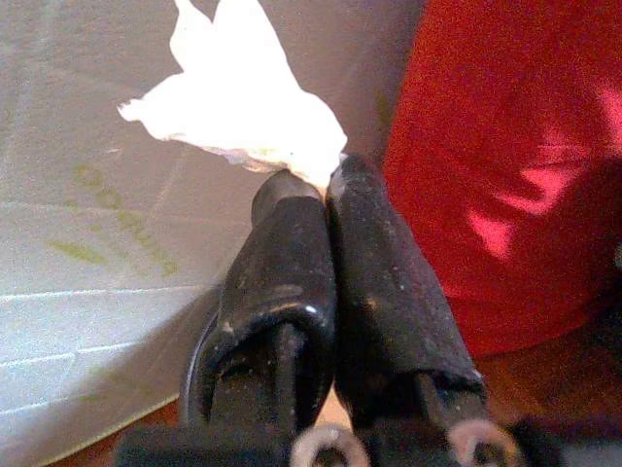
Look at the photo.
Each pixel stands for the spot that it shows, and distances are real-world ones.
Question: Judging from the image, how far is pixel column 85, row 367 from pixel column 232, row 130? No need to be exact.
Answer: Approximately 0.48 metres

Question: Based on this photo, what's the distance between pixel column 203, row 253 and pixel column 470, row 207? No need to be exact.
Answer: Approximately 0.27 metres

Question: Give me the range from the camera to pixel column 232, row 130. No need to be exact.
Answer: Approximately 0.08 metres

Question: From where this photo was taken, how far away is pixel column 145, row 396? No need to be exact.
Answer: Approximately 0.60 metres

Question: Report the point-to-point distance between pixel column 116, row 235 and pixel column 24, row 225. No need to be exact.
Answer: Approximately 0.07 metres

Question: Does pixel column 85, row 367 appear closer to the camera than pixel column 470, row 207 in this picture?
Answer: No

Question: Guess how far pixel column 116, row 235 is from the lens. No need to be exact.
Answer: Approximately 0.33 metres

Question: Is distance camera to pixel column 24, row 225 smaller than 0.1 metres?
Answer: No

